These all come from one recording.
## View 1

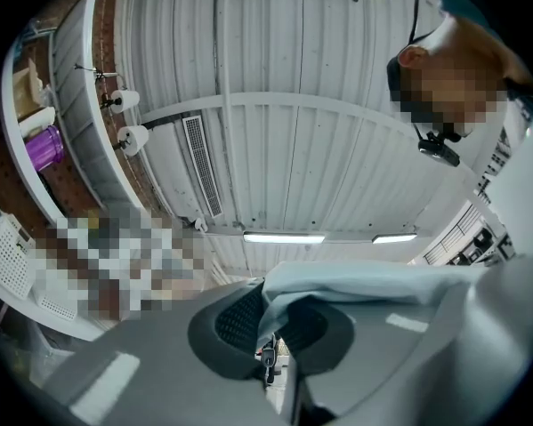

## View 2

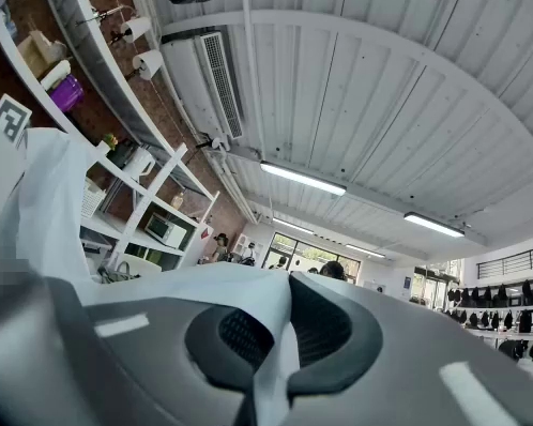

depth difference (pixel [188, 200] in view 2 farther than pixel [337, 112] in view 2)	1.44m.
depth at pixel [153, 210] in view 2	2.12m.
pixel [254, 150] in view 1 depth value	1.45m.
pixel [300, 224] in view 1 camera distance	2.23m.
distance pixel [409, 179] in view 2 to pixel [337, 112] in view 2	1.31m.
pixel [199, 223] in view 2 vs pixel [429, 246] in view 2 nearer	Pixel [199, 223] in view 2.
